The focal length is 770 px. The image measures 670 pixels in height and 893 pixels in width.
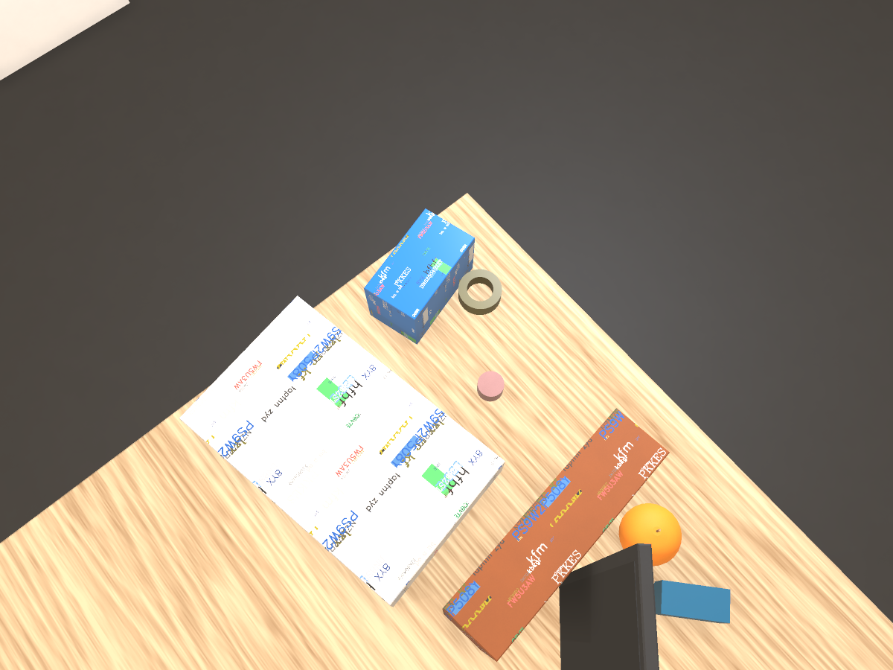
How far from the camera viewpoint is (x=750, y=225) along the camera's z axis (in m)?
1.735

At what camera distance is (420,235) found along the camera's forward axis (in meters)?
0.888

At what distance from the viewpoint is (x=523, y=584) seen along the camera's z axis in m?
0.562

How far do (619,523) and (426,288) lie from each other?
0.337m

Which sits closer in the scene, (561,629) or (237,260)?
(561,629)

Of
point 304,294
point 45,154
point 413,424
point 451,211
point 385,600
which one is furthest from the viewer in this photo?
point 45,154

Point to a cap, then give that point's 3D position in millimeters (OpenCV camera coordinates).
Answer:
(490,385), at (51, 58, 888)

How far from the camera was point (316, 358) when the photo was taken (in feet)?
2.832

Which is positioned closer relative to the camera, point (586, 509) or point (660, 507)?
point (586, 509)

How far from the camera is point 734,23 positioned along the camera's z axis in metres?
1.934

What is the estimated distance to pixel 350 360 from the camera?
862 millimetres

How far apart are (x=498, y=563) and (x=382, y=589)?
250mm

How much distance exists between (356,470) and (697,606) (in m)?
0.378

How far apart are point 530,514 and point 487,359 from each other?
0.357 m

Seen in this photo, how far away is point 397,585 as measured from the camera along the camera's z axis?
77.8 cm

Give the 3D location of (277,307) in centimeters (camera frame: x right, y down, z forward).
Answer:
(-36.2, -5.8, 166.4)

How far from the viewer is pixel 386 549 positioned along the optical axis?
2.595 feet

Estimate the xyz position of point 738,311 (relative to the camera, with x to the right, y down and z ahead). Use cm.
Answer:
(62.7, -5.0, 166.1)
